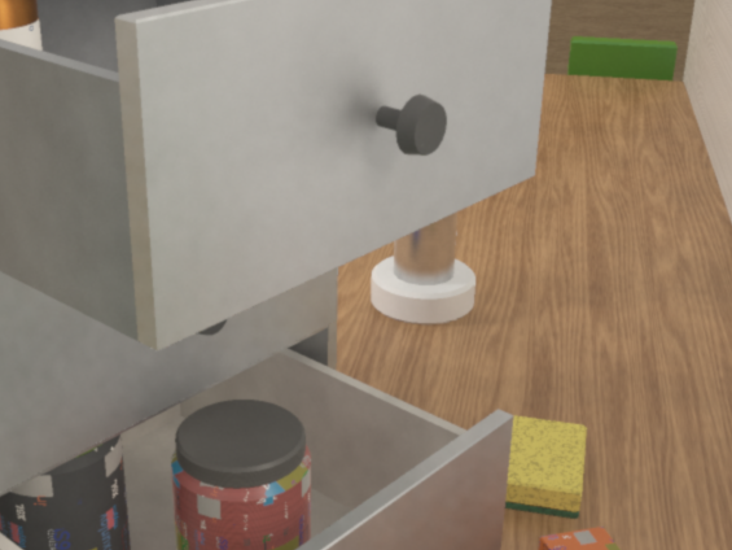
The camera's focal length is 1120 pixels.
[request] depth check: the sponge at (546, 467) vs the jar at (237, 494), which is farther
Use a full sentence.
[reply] Of the sponge at (546, 467) and the jar at (237, 494), the camera is farther from the sponge.
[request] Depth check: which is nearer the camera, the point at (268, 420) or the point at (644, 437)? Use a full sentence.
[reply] Of the two, the point at (268, 420) and the point at (644, 437), the one nearest the camera is the point at (268, 420).
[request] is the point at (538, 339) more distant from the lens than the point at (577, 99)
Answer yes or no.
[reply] no
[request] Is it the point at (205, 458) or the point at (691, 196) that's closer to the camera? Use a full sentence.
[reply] In the comparison between the point at (205, 458) and the point at (691, 196), the closer to the camera is the point at (205, 458).
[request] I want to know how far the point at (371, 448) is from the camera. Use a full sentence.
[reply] In this image, the depth of the point at (371, 448) is roughly 79.8 centimetres.
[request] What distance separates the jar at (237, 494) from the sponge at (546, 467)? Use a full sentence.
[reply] distance from the jar at (237, 494) to the sponge at (546, 467) is roughly 30.3 centimetres
